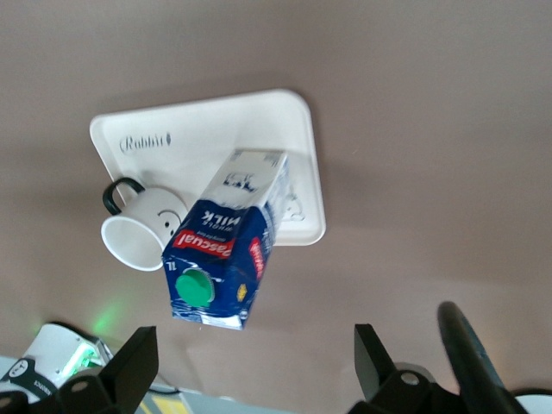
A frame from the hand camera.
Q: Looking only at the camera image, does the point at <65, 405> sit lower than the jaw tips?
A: yes
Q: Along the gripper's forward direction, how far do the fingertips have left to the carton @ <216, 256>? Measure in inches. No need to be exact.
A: 5in
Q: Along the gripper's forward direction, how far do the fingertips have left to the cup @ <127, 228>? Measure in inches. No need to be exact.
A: 12in
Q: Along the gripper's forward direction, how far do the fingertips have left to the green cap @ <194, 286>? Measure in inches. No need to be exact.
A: 4in
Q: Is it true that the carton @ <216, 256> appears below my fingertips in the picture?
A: no
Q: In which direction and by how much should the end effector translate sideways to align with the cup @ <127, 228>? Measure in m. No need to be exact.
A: left 0.20m
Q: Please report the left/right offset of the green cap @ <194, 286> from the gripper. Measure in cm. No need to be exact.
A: left 6cm
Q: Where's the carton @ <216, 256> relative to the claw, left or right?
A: left
